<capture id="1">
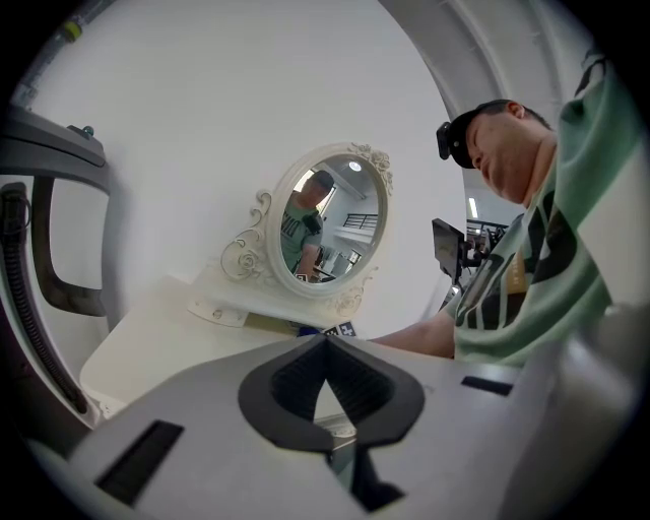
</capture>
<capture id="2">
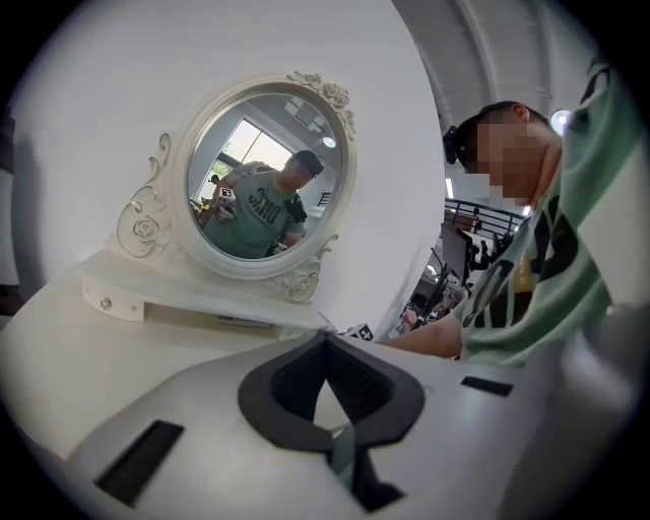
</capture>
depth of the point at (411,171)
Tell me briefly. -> Estimated at 75.2 centimetres.
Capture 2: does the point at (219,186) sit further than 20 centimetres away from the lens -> yes
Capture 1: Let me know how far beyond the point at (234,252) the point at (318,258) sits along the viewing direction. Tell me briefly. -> About 18.3 centimetres.
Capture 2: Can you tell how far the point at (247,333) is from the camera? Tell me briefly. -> It's 41.7 centimetres away.
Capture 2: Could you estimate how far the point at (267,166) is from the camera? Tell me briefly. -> Somewhere near 39.6 centimetres.
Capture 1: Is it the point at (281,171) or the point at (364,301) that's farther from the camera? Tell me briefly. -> The point at (364,301) is further.
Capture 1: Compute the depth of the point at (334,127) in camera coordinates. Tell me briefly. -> Its depth is about 48.6 centimetres.
